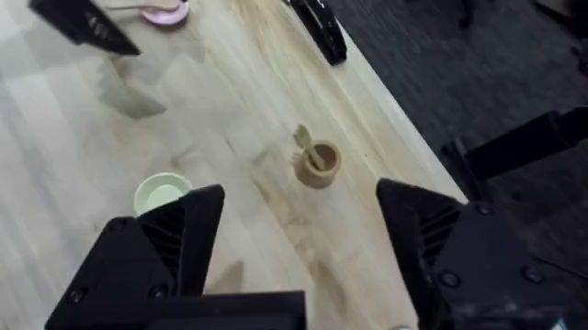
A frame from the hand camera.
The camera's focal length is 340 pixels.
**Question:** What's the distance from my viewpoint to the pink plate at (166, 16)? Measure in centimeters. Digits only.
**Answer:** 56.5

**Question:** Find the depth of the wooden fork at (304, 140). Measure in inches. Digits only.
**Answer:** 20.9

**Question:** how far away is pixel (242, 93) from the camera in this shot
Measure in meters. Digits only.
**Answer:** 0.559

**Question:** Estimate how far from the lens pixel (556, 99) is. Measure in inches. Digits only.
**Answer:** 78.4

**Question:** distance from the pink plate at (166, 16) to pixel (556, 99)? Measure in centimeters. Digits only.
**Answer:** 226.5

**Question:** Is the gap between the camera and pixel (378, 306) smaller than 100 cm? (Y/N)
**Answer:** Y

